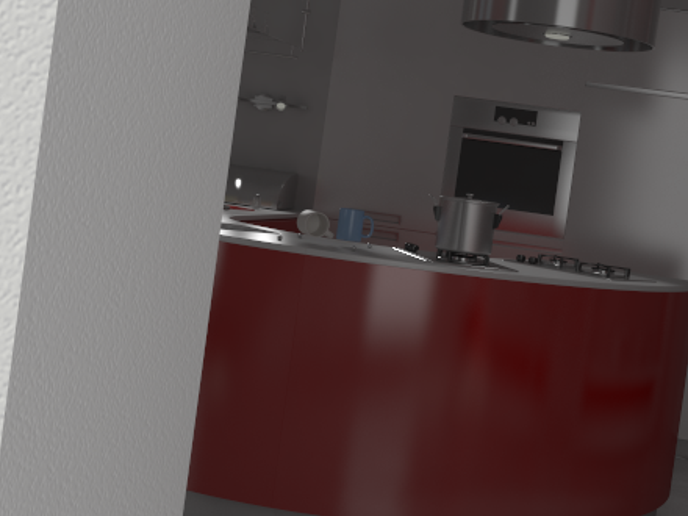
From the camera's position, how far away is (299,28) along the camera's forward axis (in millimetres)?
6595

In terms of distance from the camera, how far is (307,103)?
6.60 metres

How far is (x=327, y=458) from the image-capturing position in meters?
4.17

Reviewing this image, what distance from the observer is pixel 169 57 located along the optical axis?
83 centimetres

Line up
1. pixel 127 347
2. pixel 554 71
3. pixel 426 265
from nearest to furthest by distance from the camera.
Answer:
pixel 127 347, pixel 426 265, pixel 554 71

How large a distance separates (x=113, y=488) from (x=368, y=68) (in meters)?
5.78

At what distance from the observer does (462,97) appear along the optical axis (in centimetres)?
644

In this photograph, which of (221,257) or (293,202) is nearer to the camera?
(221,257)

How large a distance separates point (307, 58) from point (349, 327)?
271 centimetres

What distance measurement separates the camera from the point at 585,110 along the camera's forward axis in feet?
20.7

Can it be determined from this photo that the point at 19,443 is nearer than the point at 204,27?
Yes

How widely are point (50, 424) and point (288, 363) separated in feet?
11.3

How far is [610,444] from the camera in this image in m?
4.46

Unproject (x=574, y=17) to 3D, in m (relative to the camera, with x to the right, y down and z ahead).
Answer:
(0.71, -0.74, 4.19)

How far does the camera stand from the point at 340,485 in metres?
4.18

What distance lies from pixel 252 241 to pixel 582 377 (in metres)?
1.12

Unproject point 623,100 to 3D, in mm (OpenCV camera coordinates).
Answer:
(1281, -721, 6268)

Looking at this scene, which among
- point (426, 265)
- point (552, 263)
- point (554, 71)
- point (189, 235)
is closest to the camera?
point (189, 235)

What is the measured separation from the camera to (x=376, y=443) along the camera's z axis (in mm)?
4166

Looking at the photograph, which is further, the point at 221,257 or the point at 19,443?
the point at 221,257

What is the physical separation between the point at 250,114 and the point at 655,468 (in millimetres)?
2836

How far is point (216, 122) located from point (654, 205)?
5.54 metres

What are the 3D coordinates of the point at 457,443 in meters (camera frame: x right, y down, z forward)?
(0.34, 0.56, 4.19)
